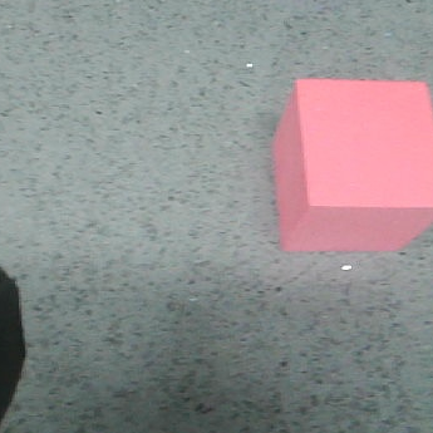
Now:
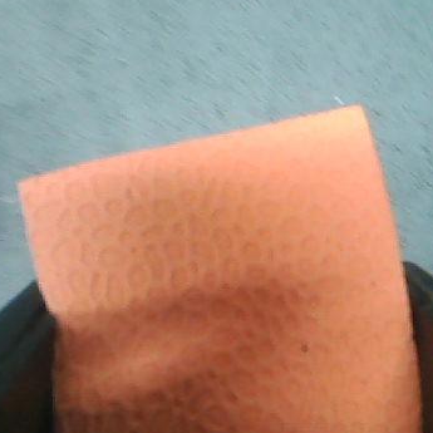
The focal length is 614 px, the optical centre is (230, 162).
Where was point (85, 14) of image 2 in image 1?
out of view
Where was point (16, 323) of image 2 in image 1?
on the gripper
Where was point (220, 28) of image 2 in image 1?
out of view
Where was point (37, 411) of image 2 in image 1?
on the gripper
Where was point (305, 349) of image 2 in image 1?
out of view
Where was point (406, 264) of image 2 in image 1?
on the gripper
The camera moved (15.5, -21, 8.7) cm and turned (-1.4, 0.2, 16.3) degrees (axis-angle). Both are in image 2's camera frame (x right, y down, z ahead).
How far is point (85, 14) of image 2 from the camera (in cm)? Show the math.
In image 1: out of view, so can't triangulate
Estimated depth ~ 36.5 cm
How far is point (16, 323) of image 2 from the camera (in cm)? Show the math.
In image 1: it moves with the camera, so can't triangulate
Estimated depth ~ 8.8 cm
